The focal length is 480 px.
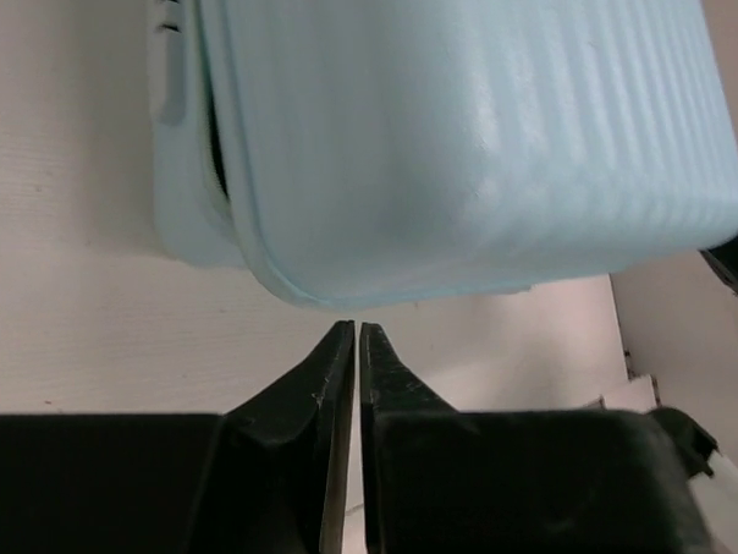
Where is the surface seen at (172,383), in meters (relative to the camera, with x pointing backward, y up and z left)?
(-0.305, -0.068, 0.126)

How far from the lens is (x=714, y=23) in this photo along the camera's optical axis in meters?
0.740

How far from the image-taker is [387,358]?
10.8 centimetres

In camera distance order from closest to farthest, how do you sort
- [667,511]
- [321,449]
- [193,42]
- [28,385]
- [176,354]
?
[667,511] → [321,449] → [193,42] → [28,385] → [176,354]

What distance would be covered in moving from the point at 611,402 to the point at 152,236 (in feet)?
2.214

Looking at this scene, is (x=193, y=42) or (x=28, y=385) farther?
(x=28, y=385)

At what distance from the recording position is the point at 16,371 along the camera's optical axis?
25.3 centimetres

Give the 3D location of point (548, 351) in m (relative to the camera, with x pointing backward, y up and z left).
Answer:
(-0.610, -0.096, -0.231)

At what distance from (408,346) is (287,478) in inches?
15.78

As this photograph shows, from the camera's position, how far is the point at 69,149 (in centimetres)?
28.4

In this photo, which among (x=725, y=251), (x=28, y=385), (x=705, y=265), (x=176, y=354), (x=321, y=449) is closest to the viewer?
(x=321, y=449)

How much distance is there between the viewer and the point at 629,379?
0.772m

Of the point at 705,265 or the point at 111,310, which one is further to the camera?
the point at 705,265

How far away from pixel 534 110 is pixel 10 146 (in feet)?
0.910

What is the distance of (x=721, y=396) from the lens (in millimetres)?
749

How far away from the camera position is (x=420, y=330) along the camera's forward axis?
1.512 ft

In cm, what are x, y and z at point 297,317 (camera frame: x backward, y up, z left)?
(-37.2, -3.1, 5.7)

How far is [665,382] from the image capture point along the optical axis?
0.804 metres

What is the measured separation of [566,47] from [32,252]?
0.294m

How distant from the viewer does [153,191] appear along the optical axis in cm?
31.0

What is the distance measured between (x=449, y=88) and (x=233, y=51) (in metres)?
0.090

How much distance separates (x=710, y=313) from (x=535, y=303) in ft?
1.204

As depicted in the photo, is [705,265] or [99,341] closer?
[99,341]
